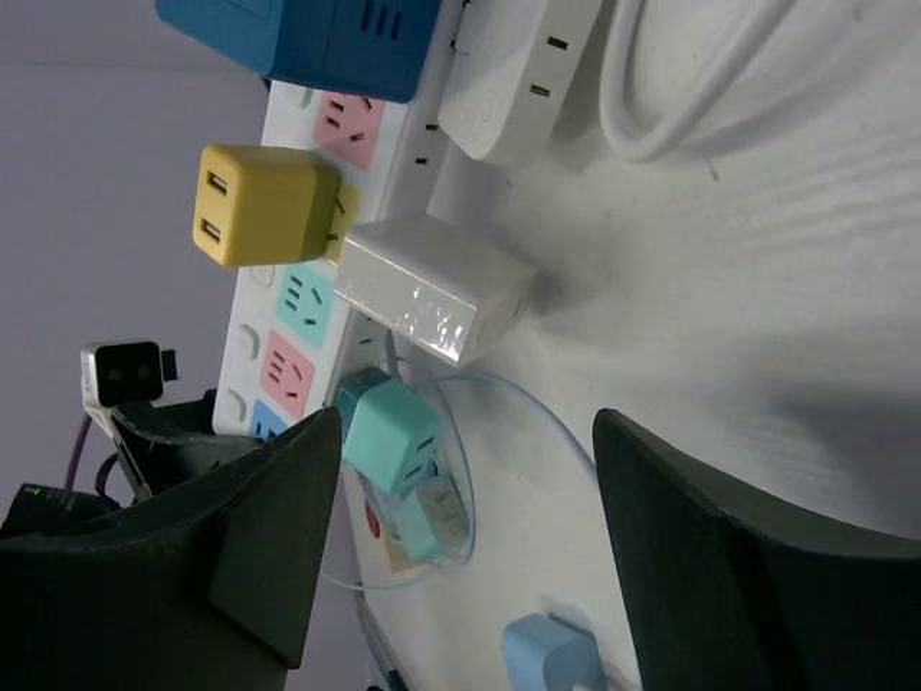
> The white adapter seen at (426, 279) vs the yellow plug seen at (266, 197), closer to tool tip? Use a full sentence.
Among the white adapter seen at (426, 279) and the yellow plug seen at (266, 197), the end effector's fingertips are closer to the white adapter.
